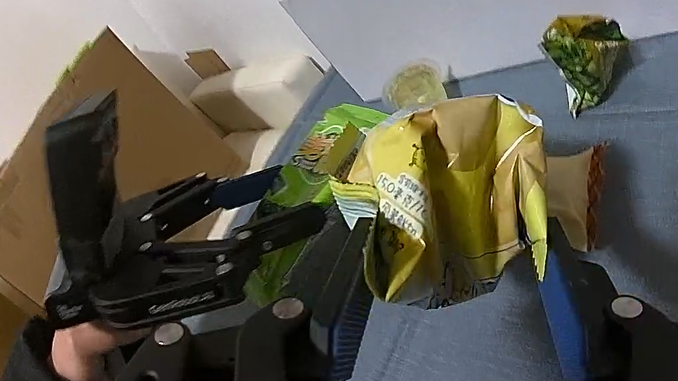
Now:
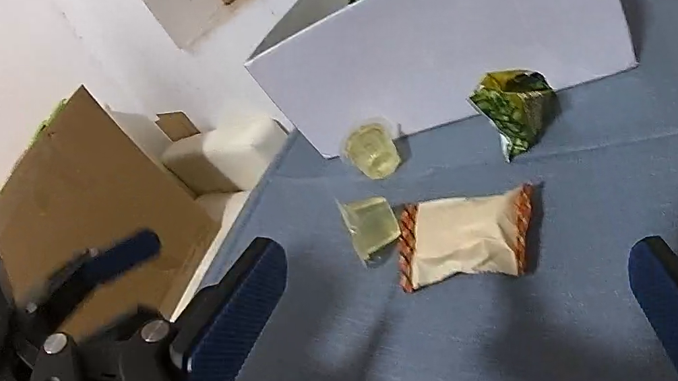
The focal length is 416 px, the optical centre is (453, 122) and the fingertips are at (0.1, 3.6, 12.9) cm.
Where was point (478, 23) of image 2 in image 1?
out of view
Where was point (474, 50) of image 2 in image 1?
out of view
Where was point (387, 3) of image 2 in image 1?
out of view
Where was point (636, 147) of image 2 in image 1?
out of view
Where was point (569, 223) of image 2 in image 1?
[644, 195]
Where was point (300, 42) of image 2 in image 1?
out of view
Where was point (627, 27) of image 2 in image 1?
out of view
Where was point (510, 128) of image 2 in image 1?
[581, 80]
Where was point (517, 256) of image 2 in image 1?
[587, 229]
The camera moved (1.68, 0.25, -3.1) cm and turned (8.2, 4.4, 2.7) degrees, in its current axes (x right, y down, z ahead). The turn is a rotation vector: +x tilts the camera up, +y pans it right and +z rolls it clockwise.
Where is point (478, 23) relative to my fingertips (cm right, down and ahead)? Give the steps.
Same point in image 1: out of view, so can't triangulate
Depth by eye ~ 26.2 cm
Right of the camera ~ 1.6 cm
Down from the camera ~ -6.4 cm
From the fingertips = (right, down, depth) - fingertips = (1.6, -6.4, 26.2) - (0.1, 3.6, 12.9) = (1.5, -10.0, 13.3) cm
Between the fingers? no
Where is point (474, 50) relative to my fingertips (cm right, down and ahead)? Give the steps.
Same point in image 1: out of view, so can't triangulate
Depth by eye ~ 27.6 cm
Right of the camera = (x - centre x) * depth / focal length = (474 - 453) * 27.6 / 416 = 1.4 cm
Down from the camera = (y - centre y) * depth / focal length = (50 - 122) * 27.6 / 416 = -4.8 cm
From the fingertips = (right, down, depth) - fingertips = (1.4, -4.8, 27.6) - (0.1, 3.6, 12.9) = (1.3, -8.4, 14.7) cm
Between the fingers? no
